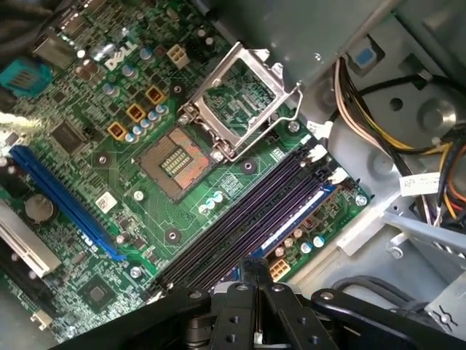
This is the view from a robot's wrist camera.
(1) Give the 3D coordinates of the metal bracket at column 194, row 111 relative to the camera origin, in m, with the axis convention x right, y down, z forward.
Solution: (-0.027, -0.047, 0.204)
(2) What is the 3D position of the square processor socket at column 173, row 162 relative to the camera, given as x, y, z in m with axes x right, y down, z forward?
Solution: (-0.043, -0.011, 0.208)
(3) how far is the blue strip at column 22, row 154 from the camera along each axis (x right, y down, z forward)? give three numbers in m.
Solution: (-0.148, -0.016, 0.199)
